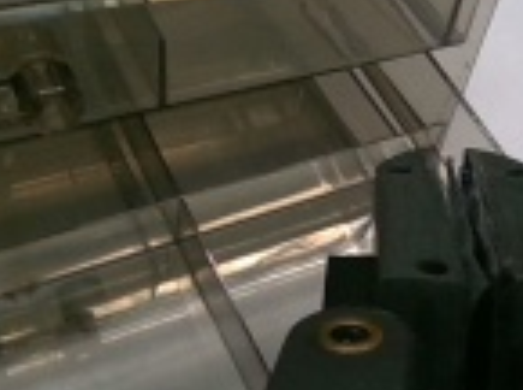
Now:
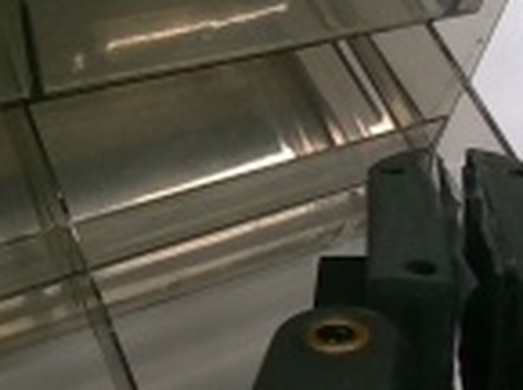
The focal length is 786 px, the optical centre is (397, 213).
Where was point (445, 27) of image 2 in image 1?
[441, 54]
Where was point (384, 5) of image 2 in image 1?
[391, 40]
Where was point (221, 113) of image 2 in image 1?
[263, 143]
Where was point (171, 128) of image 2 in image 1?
[224, 155]
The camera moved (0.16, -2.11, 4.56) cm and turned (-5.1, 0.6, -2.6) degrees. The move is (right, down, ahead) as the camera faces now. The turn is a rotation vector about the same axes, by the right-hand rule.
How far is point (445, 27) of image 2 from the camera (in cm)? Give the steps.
In image 1: (441, 54)
Lens distortion: small
Corrected for the turn = (441, 54) rotated by (5.1, -0.6, 2.6) degrees = (443, -18)
Shift in y = -18 − 27 = -45 px
Pixels from centre = -18 − 213 = -231 px
Depth = (focal length × move down − pixels from centre × move ahead) ÷ shift = (786 × (-2.11) − (-231) × 4.56) ÷ (-45) = (-1658.46 − (-1053.36)) ÷ (-45) = -605.1 ÷ (-45) = 13.4 cm
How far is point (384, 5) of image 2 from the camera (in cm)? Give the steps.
In image 1: (391, 40)
Lens distortion: small
Corrected for the turn = (391, 40) rotated by (5.1, -0.6, 2.6) degrees = (392, -35)
Shift in y = -35 − 5 = -40 px
Pixels from centre = -35 − 213 = -248 px
Depth = (focal length × move down − pixels from centre × move ahead) ÷ shift = (786 × (-2.11) − (-248) × 4.56) ÷ (-40) = (-1658.46 − (-1130.88)) ÷ (-40) = -527.58 ÷ (-40) = 13.2 cm
